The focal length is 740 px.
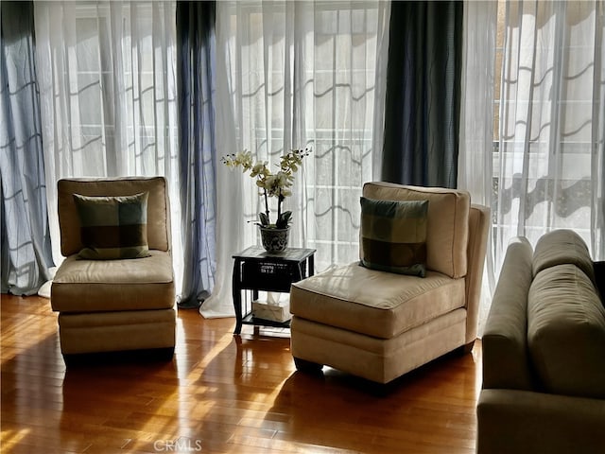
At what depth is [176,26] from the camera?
5.03 meters

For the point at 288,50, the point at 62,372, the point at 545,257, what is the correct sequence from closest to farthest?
1. the point at 545,257
2. the point at 62,372
3. the point at 288,50

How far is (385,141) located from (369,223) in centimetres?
77

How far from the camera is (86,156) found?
17.7ft

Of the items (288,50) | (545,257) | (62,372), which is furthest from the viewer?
(288,50)

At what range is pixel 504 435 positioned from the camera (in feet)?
6.85

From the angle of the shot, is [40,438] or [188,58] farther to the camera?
[188,58]

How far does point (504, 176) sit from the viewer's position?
4531 millimetres

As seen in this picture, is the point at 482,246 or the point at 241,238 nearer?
the point at 482,246

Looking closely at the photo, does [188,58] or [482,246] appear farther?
[188,58]

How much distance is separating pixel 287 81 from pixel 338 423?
7.74 feet

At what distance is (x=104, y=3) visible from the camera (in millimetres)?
5160

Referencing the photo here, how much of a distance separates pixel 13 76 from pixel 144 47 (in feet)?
3.46

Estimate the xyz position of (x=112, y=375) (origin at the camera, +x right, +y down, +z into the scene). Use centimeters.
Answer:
(-102, 79, 399)

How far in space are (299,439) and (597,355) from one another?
1.56 m

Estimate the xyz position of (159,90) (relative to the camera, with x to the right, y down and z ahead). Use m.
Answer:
(-0.99, -0.94, 5.14)

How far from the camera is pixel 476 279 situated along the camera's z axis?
4.16 meters

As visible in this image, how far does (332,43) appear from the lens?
15.6 ft

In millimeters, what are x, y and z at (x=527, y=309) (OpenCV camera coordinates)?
(748, 274, 2467)

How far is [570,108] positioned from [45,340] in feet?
11.2

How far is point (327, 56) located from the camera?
4773 mm

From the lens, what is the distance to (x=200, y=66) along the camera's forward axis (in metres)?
5.00

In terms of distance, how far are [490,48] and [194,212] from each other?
2.22 m
